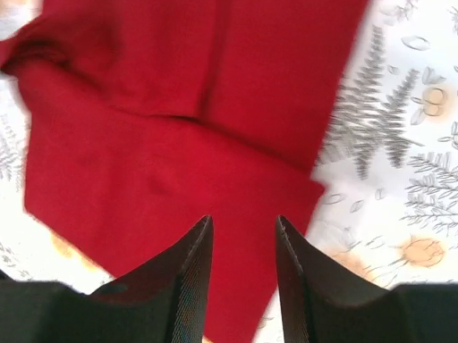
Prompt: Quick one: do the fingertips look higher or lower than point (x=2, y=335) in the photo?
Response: The fingertips are higher in the photo.

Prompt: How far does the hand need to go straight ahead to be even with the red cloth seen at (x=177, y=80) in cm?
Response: Around 11.2 centimeters forward.

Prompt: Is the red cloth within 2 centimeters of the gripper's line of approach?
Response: no

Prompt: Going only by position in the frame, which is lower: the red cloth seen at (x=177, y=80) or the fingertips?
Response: The fingertips are lower in the frame.

